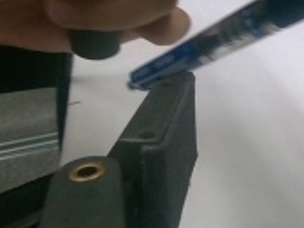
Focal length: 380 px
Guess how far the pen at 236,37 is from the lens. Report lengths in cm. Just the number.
11.6

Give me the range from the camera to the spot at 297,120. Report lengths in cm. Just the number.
25.9

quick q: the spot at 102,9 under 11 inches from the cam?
yes

